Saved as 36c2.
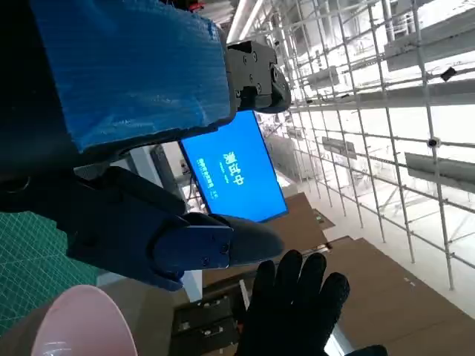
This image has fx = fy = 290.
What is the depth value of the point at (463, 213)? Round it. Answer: Somewhere near 2.9 m.
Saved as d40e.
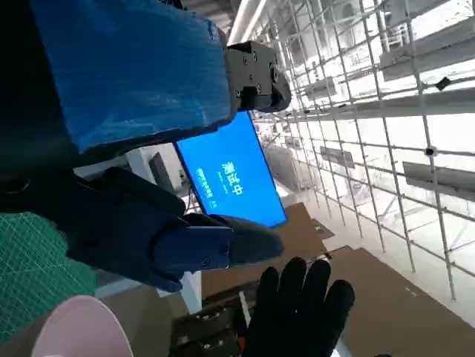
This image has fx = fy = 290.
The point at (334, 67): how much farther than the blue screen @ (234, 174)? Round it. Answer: Depth difference is 2.9 m.
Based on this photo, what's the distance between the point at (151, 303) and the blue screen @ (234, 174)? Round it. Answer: About 1.7 m.
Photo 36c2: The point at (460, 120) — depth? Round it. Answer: Looks like 2.6 m.
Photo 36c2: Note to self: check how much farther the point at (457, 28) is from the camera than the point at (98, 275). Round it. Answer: Depth difference is 0.9 m.
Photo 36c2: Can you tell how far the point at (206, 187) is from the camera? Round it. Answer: 1.2 m, roughly.
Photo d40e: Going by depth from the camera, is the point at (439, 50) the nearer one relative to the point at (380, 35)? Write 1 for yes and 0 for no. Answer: 1
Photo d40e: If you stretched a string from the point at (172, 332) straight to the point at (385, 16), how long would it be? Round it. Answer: I get 3.8 m.
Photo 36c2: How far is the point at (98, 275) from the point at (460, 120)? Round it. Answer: I get 3.1 m.
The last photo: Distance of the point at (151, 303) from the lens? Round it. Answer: The point at (151, 303) sits about 2.4 m away.
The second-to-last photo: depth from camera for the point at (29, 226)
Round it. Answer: The depth is 0.4 m.
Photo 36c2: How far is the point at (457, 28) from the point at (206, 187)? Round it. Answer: Looks like 2.4 m.
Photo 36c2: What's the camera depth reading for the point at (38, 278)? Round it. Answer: About 0.4 m from the camera.
